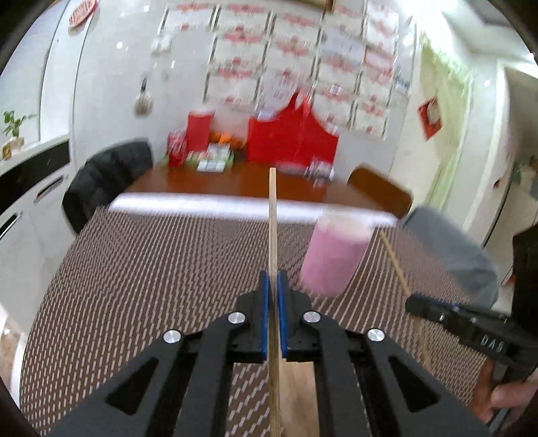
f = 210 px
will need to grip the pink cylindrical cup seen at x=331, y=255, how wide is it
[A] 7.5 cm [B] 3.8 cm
[A]
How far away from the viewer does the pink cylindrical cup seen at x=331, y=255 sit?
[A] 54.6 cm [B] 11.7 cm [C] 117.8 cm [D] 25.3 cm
[D]
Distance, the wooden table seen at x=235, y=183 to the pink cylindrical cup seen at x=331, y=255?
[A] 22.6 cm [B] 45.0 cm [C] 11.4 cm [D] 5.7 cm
[B]
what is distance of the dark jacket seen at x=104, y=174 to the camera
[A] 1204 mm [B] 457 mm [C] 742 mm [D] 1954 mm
[B]
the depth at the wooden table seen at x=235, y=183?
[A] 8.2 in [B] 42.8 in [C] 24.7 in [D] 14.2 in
[C]
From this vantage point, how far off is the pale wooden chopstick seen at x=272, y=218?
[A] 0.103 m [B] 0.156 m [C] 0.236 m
[B]
